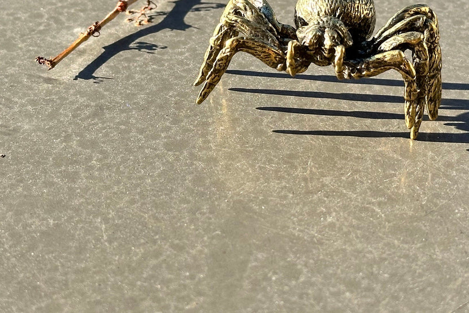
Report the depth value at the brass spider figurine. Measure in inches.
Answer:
7.5
